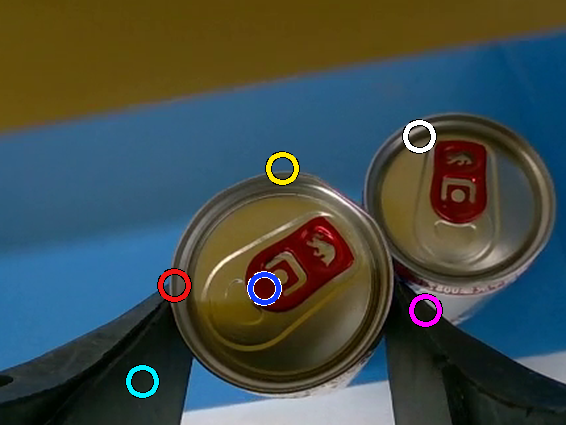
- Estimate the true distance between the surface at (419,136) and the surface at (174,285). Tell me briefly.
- Roughly 8.2 centimeters.
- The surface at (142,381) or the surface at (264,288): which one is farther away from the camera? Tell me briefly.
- the surface at (264,288)
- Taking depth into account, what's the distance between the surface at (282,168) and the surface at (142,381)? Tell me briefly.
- Estimated: 20.9 centimeters.
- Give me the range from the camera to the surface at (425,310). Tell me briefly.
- Its depth is about 11.3 centimeters.
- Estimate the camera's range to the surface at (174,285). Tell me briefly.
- Roughly 12.7 centimeters from the viewpoint.
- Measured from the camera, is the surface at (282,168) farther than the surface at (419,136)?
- Yes
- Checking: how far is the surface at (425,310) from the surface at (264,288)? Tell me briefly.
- It's about 3.7 centimeters.
